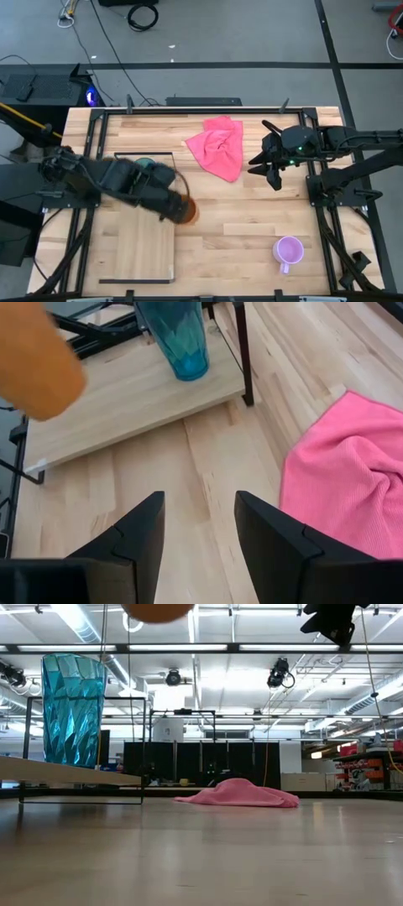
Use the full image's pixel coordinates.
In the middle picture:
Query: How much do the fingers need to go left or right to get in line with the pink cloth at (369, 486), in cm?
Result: right: 20.5 cm
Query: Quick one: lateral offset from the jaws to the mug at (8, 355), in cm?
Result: left: 13.6 cm
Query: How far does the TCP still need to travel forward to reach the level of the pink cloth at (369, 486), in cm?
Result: 17.6 cm
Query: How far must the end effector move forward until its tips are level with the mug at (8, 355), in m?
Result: 0.116 m
